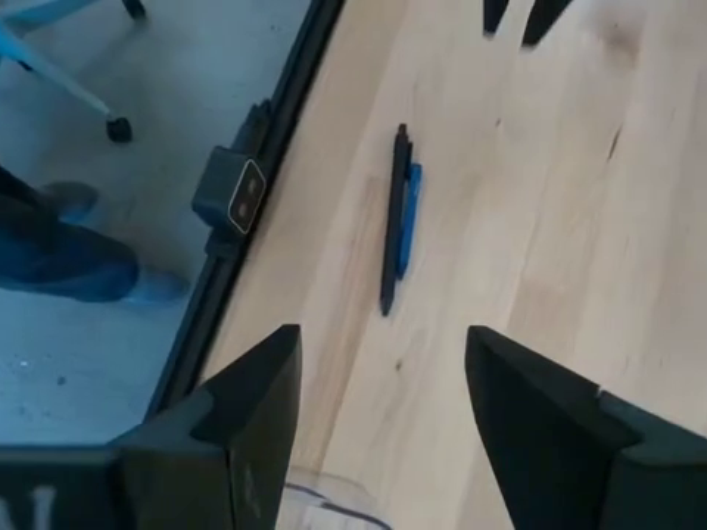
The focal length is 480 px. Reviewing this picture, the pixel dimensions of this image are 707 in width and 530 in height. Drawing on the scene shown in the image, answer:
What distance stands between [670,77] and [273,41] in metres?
1.063

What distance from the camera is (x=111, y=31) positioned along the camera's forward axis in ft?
4.035

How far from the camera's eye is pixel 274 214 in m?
0.355

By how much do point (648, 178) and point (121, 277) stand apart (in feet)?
3.207

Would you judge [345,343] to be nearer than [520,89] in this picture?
Yes

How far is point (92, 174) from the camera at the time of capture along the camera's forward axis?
113.9cm

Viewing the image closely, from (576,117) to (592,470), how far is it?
0.365 m

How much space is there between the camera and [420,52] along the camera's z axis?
38.2 cm

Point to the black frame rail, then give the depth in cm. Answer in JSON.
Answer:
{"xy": [289, 121], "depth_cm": 36.9}

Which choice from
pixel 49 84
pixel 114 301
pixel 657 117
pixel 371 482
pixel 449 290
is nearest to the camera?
pixel 371 482

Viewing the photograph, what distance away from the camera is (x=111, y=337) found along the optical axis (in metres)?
1.075

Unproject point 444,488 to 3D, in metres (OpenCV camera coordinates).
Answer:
(0.059, 0.146, 0.313)

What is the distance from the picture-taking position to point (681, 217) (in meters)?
0.353

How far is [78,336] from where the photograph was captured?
107.6 centimetres

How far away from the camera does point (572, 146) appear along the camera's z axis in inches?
14.36

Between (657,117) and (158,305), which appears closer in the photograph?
(657,117)

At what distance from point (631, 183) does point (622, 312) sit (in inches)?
3.85

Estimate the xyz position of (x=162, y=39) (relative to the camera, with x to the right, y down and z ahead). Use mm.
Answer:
(-500, -591, 1227)

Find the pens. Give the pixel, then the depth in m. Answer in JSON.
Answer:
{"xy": [395, 221], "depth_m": 0.345}
